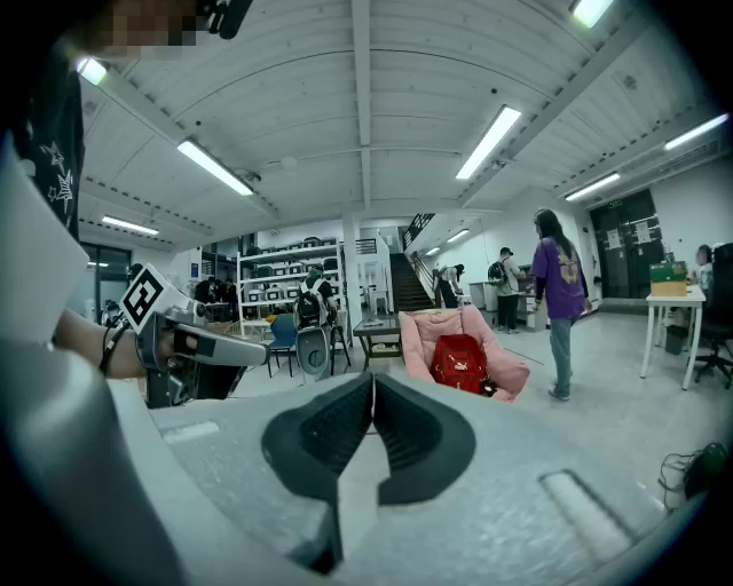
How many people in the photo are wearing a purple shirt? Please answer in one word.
One.

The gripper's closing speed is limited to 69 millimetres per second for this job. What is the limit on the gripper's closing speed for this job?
69 millimetres per second.

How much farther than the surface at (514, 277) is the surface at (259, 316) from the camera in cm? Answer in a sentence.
That's about 68 cm.

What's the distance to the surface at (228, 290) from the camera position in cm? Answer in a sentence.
I'd say 465 cm.

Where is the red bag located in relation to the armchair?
The red bag is resting on the seat of the pink armchair.

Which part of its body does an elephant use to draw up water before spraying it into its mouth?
An elephant uses its trunk to draw up water.

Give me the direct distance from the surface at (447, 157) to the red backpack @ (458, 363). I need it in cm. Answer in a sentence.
That's roughly 276 cm.

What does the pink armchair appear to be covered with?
The pink armchair appears to be covered with soft fabric.

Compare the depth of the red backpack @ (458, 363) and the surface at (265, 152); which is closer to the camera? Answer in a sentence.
The closer one is the red backpack @ (458, 363).

